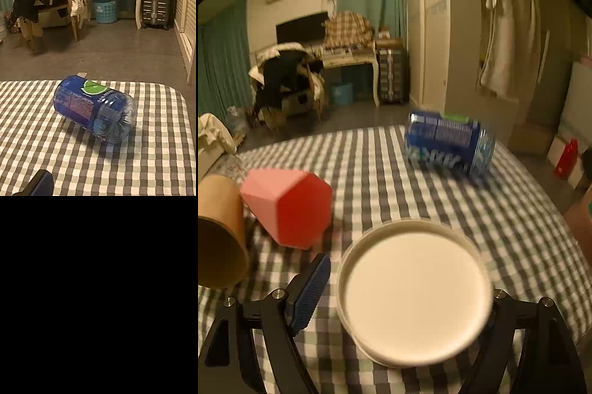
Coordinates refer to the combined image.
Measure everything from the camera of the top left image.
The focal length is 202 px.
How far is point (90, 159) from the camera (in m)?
0.262
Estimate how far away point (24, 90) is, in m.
0.380
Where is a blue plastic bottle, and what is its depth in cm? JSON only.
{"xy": [95, 109], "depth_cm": 24.4}
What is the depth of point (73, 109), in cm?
26.5
